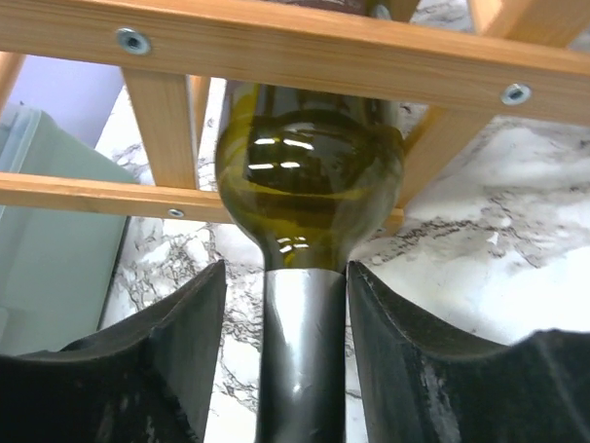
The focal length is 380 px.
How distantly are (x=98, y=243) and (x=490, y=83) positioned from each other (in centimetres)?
35.4

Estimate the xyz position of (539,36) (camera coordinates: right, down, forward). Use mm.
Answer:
(63, -48, 96)

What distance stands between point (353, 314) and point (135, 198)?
11.6 centimetres

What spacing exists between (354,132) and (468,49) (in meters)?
0.040

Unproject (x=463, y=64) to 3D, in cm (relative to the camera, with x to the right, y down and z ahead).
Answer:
(4.3, -4.0, 9.6)

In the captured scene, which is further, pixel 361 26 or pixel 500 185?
pixel 500 185

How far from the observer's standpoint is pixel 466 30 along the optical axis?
228 millimetres

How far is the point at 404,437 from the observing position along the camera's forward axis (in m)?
0.070

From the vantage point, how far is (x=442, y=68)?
0.321 feet

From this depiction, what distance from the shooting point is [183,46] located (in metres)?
0.097

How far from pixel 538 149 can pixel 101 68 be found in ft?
1.990

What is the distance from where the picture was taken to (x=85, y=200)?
0.183 meters

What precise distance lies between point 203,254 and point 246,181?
18.9 centimetres

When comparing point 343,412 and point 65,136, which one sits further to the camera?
point 65,136

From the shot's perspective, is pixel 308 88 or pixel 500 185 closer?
pixel 308 88

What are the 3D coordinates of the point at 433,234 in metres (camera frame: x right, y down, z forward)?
(0.072, 0.007, 0.197)

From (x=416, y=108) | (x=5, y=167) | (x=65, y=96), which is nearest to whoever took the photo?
(x=416, y=108)

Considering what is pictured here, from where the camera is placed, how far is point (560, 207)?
16.6 cm

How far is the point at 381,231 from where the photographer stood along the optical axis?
213mm

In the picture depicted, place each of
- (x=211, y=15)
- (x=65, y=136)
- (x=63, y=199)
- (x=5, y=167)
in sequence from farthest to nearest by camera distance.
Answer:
(x=65, y=136) → (x=5, y=167) → (x=63, y=199) → (x=211, y=15)

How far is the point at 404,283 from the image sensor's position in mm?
197

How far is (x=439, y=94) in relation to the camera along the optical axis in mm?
107

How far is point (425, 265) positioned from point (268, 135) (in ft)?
0.375
